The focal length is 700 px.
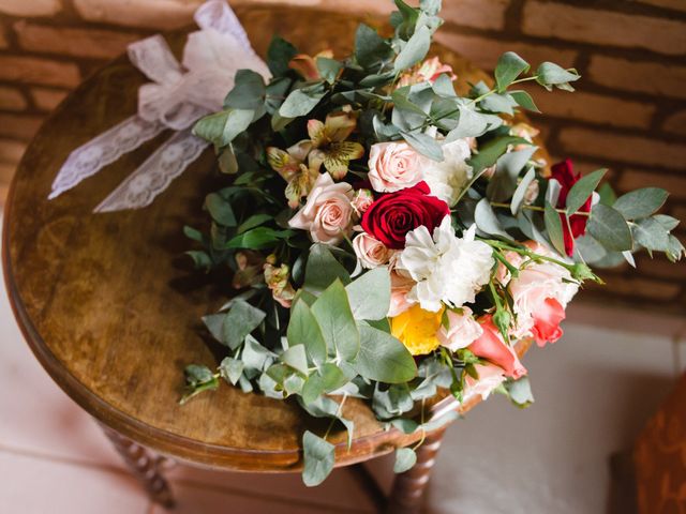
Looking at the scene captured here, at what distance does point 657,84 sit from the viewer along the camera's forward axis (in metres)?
1.02

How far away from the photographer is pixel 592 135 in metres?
1.12

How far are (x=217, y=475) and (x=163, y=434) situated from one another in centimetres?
62

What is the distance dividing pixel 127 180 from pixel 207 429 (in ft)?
1.08

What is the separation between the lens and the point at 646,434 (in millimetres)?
1229

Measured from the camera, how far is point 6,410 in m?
1.34

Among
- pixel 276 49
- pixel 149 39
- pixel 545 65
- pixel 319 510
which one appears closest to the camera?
pixel 545 65

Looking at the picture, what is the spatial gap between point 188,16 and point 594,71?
607 millimetres

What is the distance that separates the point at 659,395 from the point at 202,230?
40.7 inches

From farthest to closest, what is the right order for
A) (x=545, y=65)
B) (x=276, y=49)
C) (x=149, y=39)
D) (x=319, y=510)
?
(x=319, y=510), (x=149, y=39), (x=276, y=49), (x=545, y=65)

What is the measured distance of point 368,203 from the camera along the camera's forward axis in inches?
23.2

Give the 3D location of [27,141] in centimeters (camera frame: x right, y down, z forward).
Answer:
(-60, -22, 132)

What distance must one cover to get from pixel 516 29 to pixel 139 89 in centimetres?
52

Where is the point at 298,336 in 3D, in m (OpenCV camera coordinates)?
(-0.03, 0.06, 0.55)

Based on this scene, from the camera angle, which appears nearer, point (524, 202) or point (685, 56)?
point (524, 202)

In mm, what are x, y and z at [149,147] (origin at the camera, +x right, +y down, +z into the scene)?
(-243, -138, 875)

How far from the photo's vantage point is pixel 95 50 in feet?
3.65

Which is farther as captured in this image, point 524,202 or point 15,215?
point 15,215

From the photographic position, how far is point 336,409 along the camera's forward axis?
0.70 meters

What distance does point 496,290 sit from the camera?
61 cm

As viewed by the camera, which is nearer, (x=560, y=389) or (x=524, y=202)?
(x=524, y=202)

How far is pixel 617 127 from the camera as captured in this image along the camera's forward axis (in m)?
1.10

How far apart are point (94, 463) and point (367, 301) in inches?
37.0
